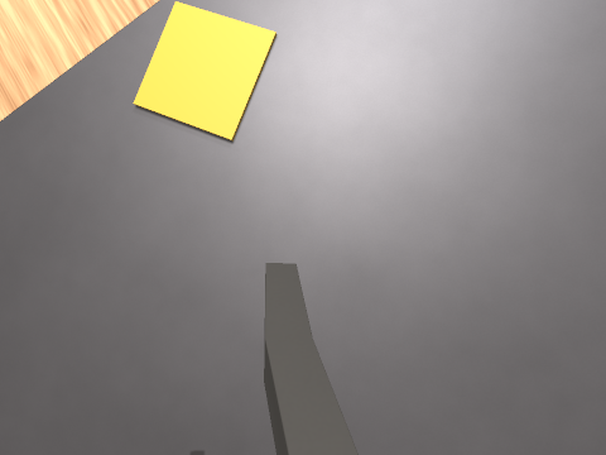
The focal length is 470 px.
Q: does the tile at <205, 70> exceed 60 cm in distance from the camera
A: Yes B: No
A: B: No
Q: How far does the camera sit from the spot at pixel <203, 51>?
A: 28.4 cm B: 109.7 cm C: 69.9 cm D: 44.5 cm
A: A: 28.4 cm
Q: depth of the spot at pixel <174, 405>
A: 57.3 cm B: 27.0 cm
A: B: 27.0 cm
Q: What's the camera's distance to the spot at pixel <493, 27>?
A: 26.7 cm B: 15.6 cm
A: A: 26.7 cm
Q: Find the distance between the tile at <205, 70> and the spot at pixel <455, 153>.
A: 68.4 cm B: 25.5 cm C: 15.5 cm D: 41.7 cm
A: C: 15.5 cm
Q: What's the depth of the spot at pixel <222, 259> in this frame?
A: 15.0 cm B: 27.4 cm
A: B: 27.4 cm
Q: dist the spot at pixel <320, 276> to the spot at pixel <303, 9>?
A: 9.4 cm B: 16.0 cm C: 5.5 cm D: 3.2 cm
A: B: 16.0 cm
